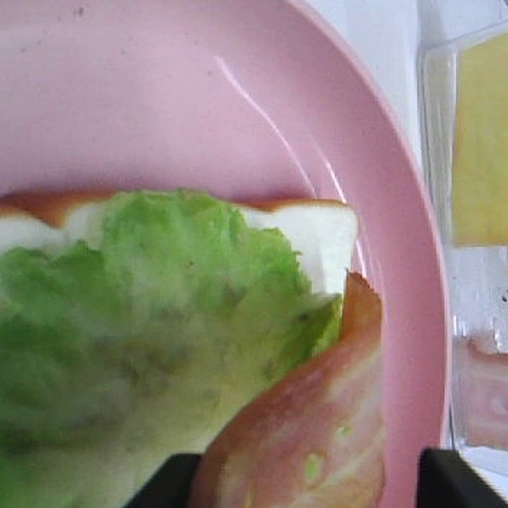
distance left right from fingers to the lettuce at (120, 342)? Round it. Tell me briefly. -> Close to 0.04 meters to the left.
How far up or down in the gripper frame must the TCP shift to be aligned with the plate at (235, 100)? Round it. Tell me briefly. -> Shift 0.06 meters up to line up.
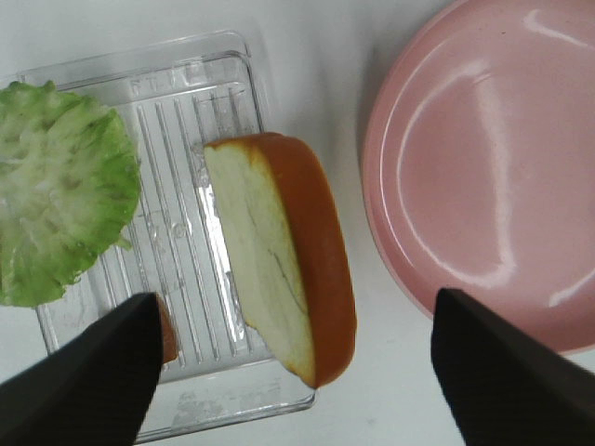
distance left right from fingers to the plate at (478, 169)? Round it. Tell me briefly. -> Close to 0.11 meters to the right.
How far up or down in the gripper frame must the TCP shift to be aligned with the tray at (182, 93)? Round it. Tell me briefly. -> Shift 0.04 meters up to line up.
